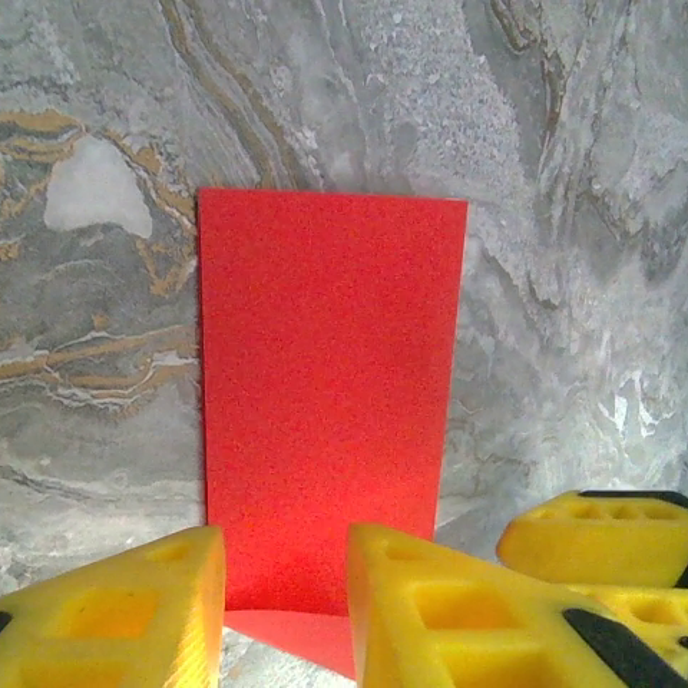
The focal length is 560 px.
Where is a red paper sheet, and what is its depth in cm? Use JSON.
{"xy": [330, 290], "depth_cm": 15.0}
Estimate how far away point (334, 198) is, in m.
0.146
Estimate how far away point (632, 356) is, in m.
0.355
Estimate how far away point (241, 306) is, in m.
0.132
